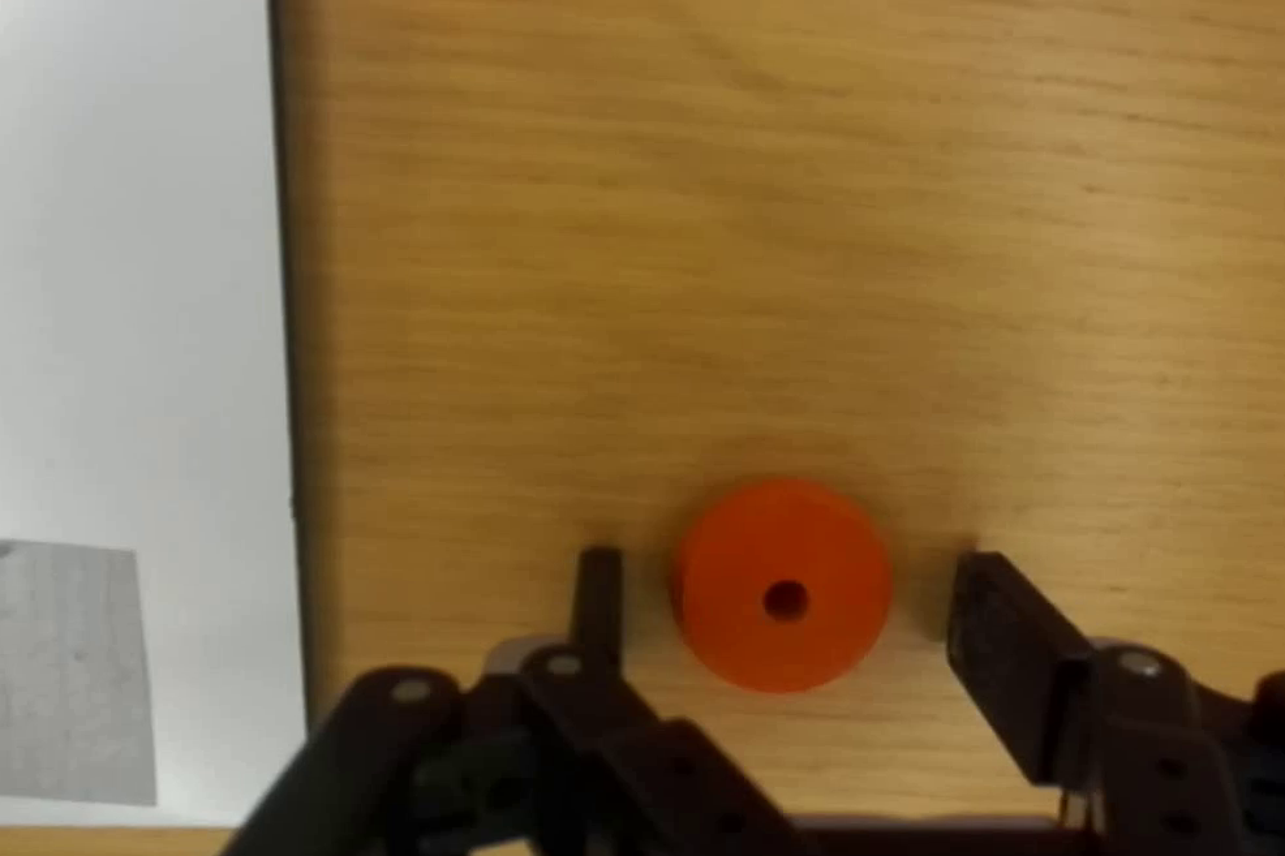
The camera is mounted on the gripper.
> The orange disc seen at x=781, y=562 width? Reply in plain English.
The physical width of the orange disc seen at x=781, y=562 comes out to 1.4 in.
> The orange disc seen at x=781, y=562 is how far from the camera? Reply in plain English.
The orange disc seen at x=781, y=562 lies at roughly 6.1 in from the camera.
